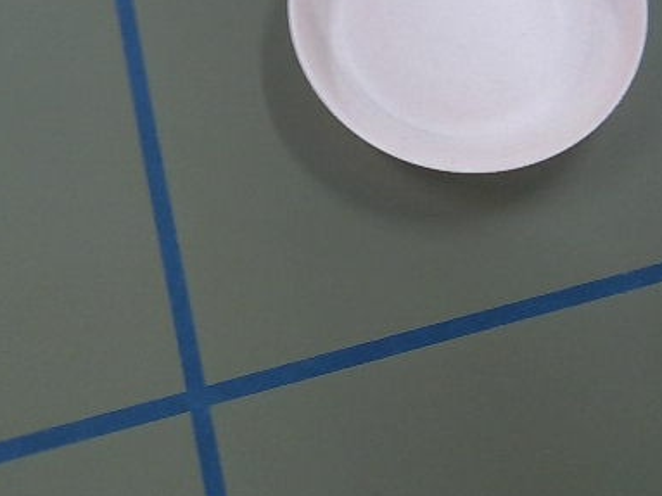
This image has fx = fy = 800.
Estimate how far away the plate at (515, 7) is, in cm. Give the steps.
Actual size ≈ 20.1 cm
Opposite edges: (289, 7), (645, 7)
Apparent size = 645 − 289 = 356 px
Distance from the camera = focal length × actual size ÷ apparent size = 800 × 20.1 ÷ 356 = 45.2 cm
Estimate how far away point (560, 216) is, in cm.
45.0
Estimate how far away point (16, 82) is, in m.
0.456
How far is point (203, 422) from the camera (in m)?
0.414
